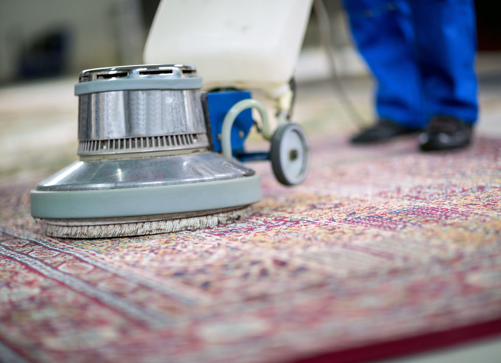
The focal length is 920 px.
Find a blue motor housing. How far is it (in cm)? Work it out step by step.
Location: (217, 115)
Edge pixels: (221, 91), (236, 157)
Size in pixels = sqrt((236 - 221)^2 + (157 - 91)^2) = 68 px
Physical size ≈ 13.9 cm
Depth = focal length * physical size / size in pixels = 920 * 13.9 / 68 = 188.1 cm
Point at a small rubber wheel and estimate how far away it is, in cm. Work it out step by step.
Location: (289, 154)
Edge pixels: (288, 122), (291, 185)
Size in pixels = sqrt((291 - 288)^2 + (185 - 122)^2) = 63 px
Physical size ≈ 13.3 cm
Depth = focal length * physical size / size in pixels = 920 * 13.3 / 63 = 194.2 cm
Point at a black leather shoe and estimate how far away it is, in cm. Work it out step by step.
Location: (381, 132)
Edge pixels: (351, 138), (419, 129)
Size in pixels = sqrt((419 - 351)^2 + (138 - 129)^2) = 69 px
Physical size ≈ 22.2 cm
Depth = focal length * physical size / size in pixels = 920 * 22.2 / 69 = 296.0 cm
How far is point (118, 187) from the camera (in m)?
1.714
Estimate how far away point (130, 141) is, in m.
1.771
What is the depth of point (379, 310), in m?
1.265
